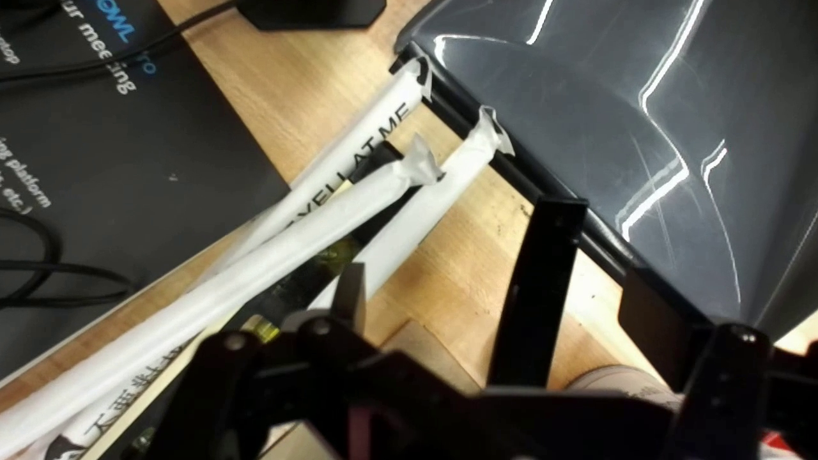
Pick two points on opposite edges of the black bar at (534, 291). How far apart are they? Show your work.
True span ≈ 1.7 cm
Endpoints: (508, 286), (565, 299)
Span in pixels = sqrt((565 - 508)^2 + (299 - 286)^2) = 58 px
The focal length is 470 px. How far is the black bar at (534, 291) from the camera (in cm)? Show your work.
Depth = focal length * true span / span in pixels = 470 * 1.7 / 58 = 13.8 cm
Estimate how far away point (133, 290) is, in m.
0.18
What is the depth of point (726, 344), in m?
0.11
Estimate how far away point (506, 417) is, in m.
0.08
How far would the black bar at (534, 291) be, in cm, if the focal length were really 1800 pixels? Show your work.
Depth = focal length * true span / span in pixels = 1800 * 1.7 / 58 = 52.8 cm
